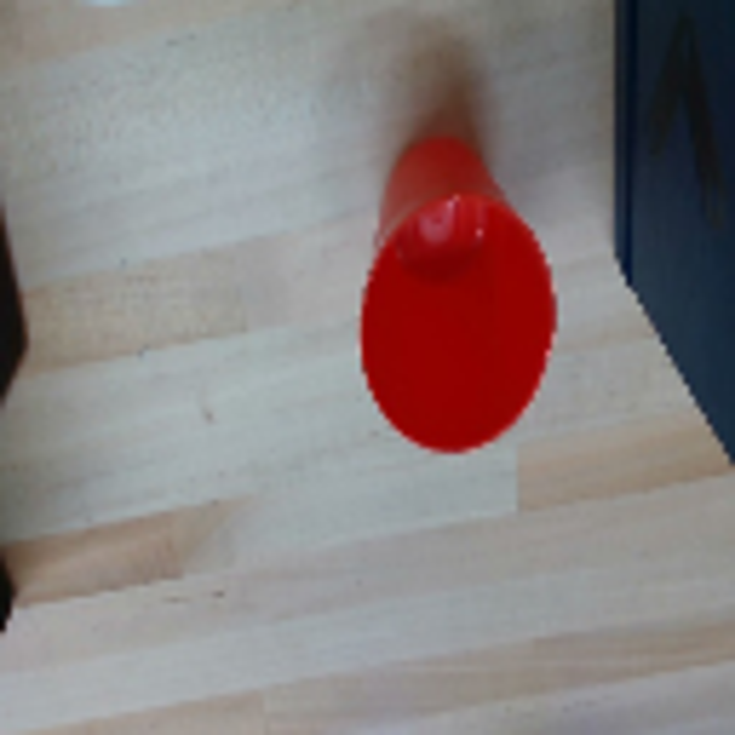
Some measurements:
[INFO] the red cup at (456, 312) depth from viewpoint: 319 millimeters
[INFO] more distant of point (416, 697) / point (519, 450): point (416, 697)
[INFO] point (157, 152) camera depth: 319 millimeters
